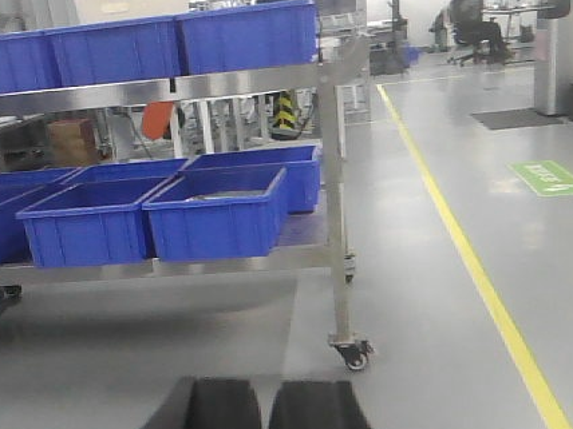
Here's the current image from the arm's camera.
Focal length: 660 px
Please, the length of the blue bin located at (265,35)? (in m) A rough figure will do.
About 0.3m.
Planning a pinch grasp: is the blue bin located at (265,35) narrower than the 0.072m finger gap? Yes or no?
no
